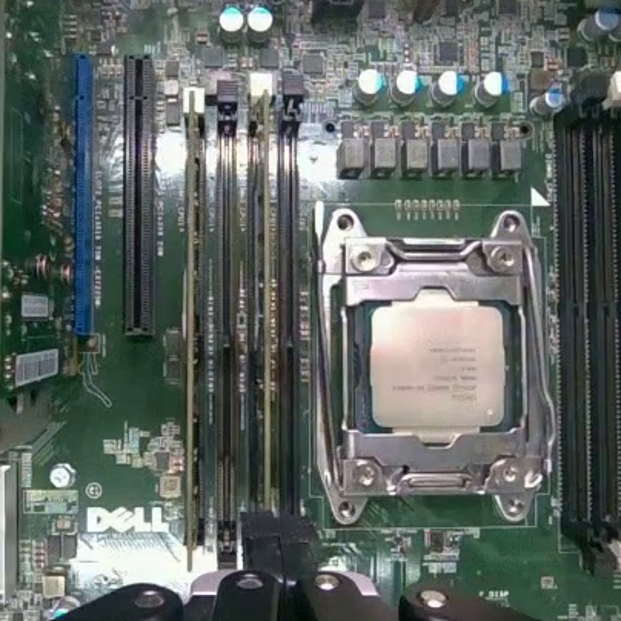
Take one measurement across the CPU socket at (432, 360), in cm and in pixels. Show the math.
Physical size ≈ 8.2 cm
Endpoints: (431, 238), (435, 493)
Apparent size = √((435 − 431)² + (493 − 238)²) = 255 px
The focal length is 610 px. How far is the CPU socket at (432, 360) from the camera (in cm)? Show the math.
Distance from the camera = focal length × physical size / apparent size = 610 × 8.2 / 255 = 19.6 cm
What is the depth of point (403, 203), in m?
0.203
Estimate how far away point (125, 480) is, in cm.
19.9
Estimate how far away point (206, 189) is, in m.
0.201
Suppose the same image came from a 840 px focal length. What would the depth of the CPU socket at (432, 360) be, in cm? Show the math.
Distance from the camera = focal length × physical size / apparent size = 840 × 8.2 / 255 = 27.0 cm
